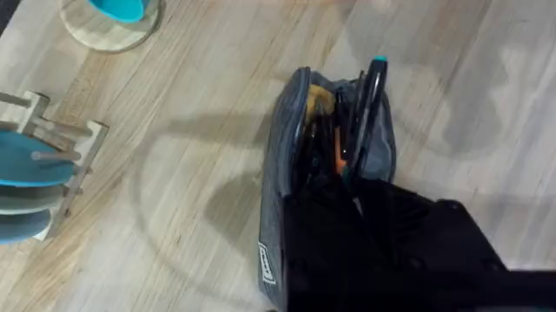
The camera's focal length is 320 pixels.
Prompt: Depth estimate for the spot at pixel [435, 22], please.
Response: 353 mm

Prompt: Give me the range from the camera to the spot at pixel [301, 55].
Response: 344 mm

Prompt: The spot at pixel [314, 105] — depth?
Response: 306 mm

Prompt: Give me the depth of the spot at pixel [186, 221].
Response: 331 mm

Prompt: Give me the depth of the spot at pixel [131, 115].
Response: 332 mm

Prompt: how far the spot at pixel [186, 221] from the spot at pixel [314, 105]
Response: 177 mm

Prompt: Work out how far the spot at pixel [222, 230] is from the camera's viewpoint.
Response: 333 mm

